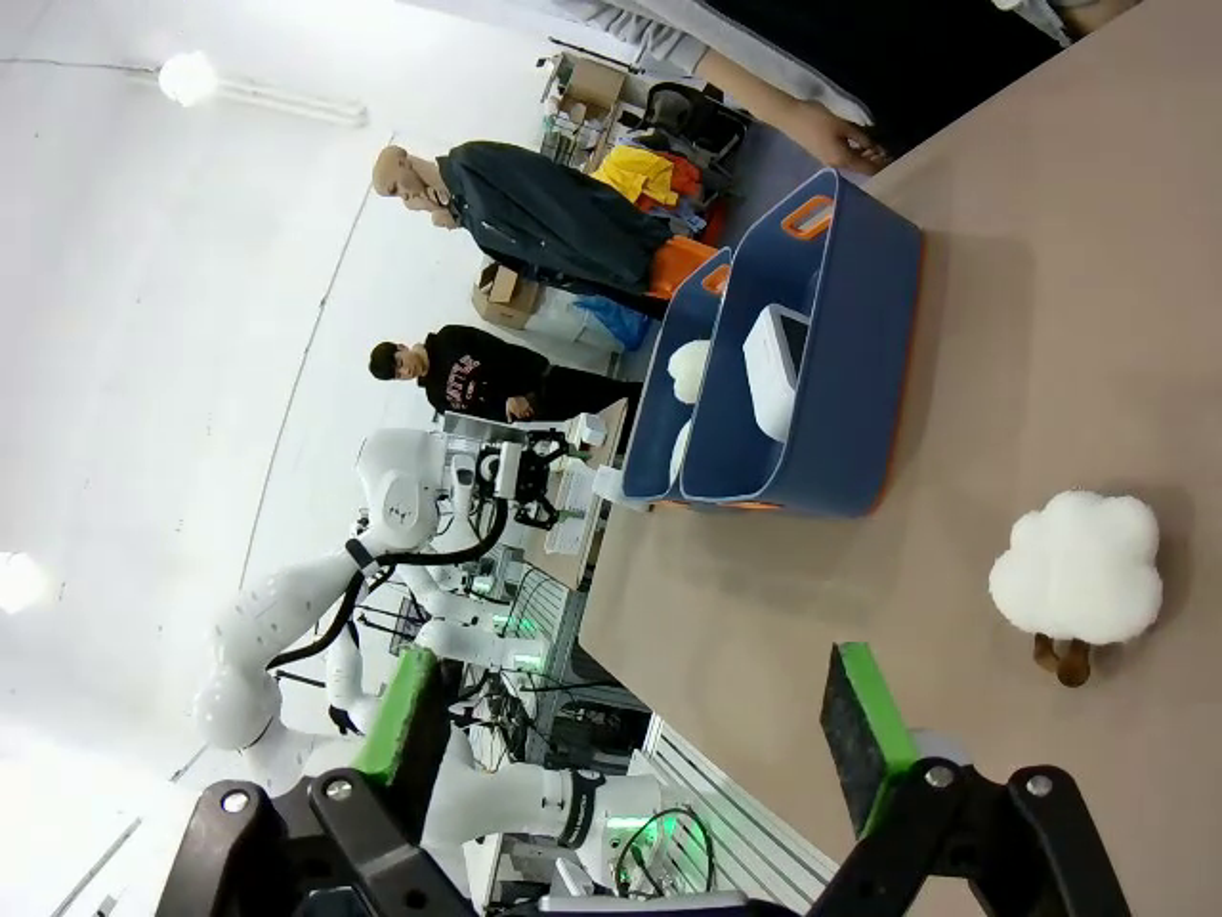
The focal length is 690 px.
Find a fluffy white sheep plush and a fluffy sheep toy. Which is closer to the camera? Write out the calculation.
Fluffy white sheep plush: at (684, 363), depth: about 72.6 cm
Fluffy sheep toy: at (1075, 577), depth: about 26.4 cm
Comparison: 26.4 < 72.6
Closer to the camera: fluffy sheep toy
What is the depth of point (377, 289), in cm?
402.7
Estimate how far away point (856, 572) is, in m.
0.501
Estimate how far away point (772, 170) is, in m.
3.342
